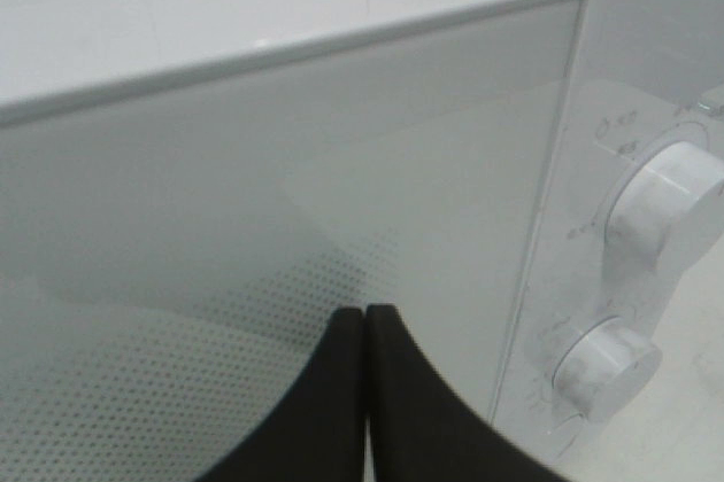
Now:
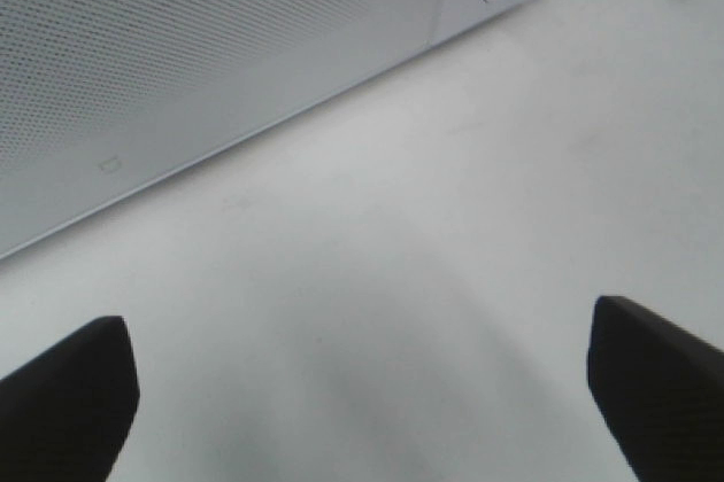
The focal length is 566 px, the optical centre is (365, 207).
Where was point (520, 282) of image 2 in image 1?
out of view
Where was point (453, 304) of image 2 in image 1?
out of view
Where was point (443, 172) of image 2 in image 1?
out of view
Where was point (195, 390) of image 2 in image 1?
out of view
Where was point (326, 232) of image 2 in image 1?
out of view
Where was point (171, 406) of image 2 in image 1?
out of view
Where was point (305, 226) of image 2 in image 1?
out of view
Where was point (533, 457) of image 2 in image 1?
out of view
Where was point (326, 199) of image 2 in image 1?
out of view
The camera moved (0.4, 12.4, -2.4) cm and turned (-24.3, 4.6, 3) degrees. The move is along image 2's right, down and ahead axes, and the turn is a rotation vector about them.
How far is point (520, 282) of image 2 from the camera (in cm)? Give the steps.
In image 1: out of view, so can't triangulate
Depth by eye ≈ 26.6 cm
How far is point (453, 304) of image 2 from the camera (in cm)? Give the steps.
In image 1: out of view, so can't triangulate
Depth by eye ≈ 26.1 cm
